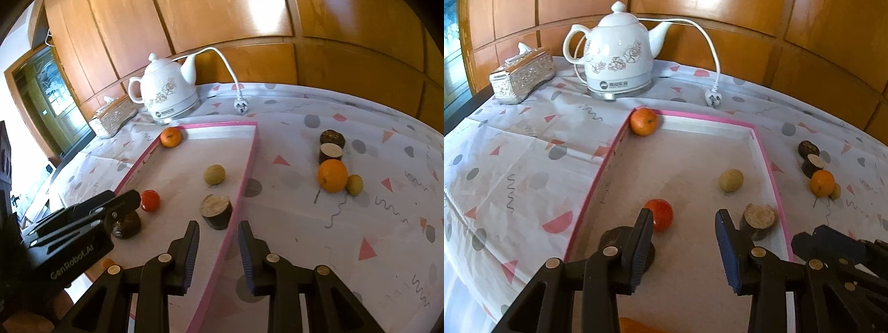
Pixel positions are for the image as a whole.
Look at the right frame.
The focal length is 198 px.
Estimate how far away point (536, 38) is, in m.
0.46
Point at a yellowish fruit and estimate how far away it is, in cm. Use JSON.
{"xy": [731, 181], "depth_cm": 21.4}
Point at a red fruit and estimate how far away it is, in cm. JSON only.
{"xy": [662, 214], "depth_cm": 17.1}
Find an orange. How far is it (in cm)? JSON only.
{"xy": [644, 122], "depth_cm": 25.9}
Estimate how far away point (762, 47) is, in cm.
39.3
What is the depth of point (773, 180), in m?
0.21
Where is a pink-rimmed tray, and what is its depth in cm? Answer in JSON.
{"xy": [765, 162], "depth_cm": 23.3}
